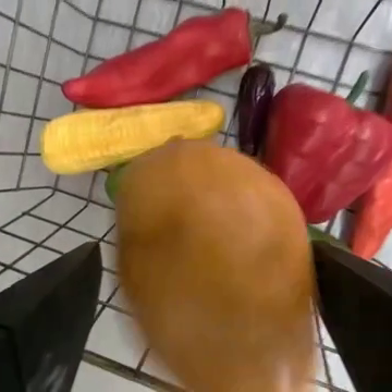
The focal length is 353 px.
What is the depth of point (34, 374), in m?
0.066
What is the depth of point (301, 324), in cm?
9.3
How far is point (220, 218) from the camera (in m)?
0.094
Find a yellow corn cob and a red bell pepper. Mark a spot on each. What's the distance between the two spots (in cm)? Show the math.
Yellow corn cob: pixel (130, 135), depth ≈ 20.8 cm
Red bell pepper: pixel (329, 147), depth ≈ 18.1 cm
Difference in the image plane ≈ 10.6 cm
Depth difference = 20.8 − 18.1 = 2.7 cm
Straight-line distance = √(difference in the image plane² + depth difference²) = √(10.6² + 2.7²) = 10.9 cm
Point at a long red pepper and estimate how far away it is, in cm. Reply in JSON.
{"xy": [159, 60], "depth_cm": 21.3}
